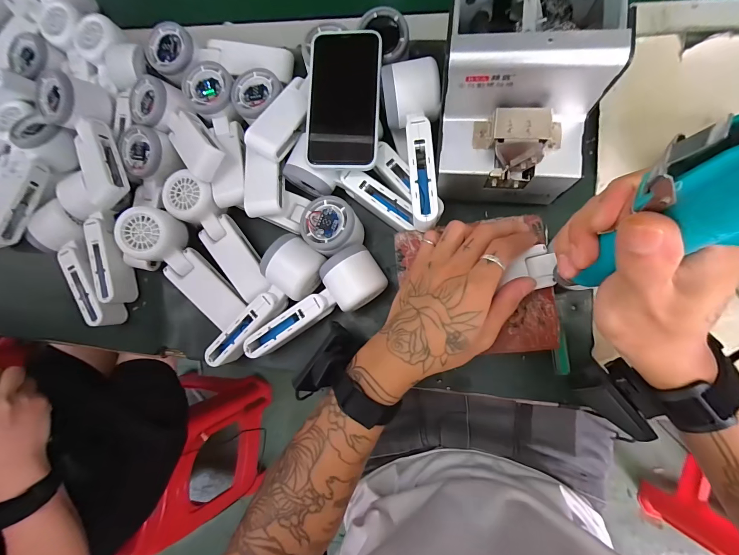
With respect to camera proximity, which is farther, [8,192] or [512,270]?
[8,192]

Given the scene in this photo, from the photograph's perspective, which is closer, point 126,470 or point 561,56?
point 561,56

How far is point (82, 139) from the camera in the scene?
1.261 ft

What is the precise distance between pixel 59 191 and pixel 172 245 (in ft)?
0.542

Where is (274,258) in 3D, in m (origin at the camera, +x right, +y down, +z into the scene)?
(-0.098, -0.020, 0.346)

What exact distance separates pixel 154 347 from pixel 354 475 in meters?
0.285

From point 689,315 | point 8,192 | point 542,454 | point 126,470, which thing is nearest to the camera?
point 689,315

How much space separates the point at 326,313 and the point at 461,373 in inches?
6.30

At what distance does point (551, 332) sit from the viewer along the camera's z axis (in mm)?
314

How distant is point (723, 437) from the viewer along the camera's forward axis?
0.700 feet

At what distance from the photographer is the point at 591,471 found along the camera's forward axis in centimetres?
45.5

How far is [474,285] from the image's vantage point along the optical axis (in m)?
0.265

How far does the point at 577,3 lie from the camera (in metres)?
0.277

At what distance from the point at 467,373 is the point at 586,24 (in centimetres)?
33.8

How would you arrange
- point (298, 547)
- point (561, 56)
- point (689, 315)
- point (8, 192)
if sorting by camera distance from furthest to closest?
point (8, 192) > point (298, 547) > point (561, 56) > point (689, 315)

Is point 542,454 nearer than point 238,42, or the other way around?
point 238,42

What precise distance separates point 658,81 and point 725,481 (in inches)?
14.91

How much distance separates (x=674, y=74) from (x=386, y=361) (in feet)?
1.415

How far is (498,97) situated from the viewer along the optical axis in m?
0.297

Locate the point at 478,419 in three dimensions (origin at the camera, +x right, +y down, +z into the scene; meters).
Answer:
(0.159, 0.207, 0.486)

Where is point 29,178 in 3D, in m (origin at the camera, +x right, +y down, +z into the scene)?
(-0.388, -0.113, 0.381)

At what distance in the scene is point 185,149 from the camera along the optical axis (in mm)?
375

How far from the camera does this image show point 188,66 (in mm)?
386
